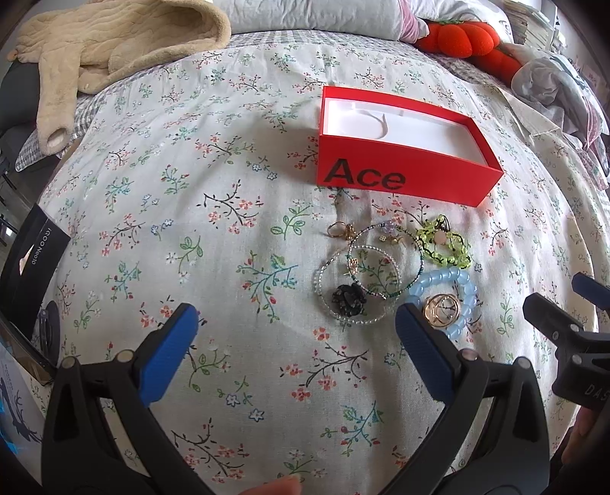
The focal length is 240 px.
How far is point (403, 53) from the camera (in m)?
0.368
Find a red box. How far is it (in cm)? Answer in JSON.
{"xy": [400, 179], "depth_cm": 18.6}
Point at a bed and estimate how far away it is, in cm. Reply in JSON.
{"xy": [214, 160], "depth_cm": 23.0}
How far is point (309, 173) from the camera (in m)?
0.221
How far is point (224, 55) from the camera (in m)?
0.333
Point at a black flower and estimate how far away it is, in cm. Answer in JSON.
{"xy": [347, 299], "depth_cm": 15.5}
